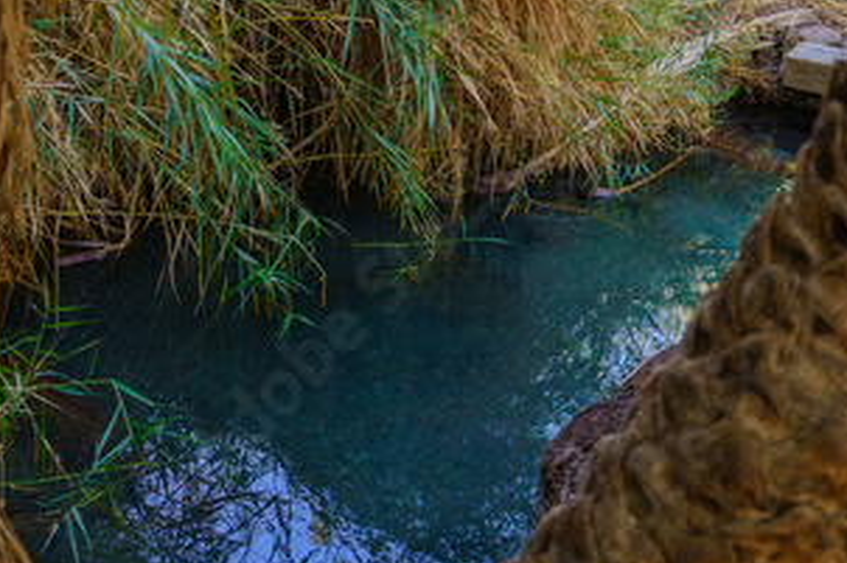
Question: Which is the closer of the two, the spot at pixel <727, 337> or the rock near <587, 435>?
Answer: The spot at pixel <727, 337>.

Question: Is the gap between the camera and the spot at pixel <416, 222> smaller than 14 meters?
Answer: Yes.

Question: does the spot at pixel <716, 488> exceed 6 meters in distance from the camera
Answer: No.

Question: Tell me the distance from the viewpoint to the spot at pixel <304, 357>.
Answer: 5.9 meters.

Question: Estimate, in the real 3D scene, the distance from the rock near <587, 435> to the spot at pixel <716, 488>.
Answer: 1.9 meters.

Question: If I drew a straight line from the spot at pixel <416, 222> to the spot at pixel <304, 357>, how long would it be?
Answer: 1.0 meters.

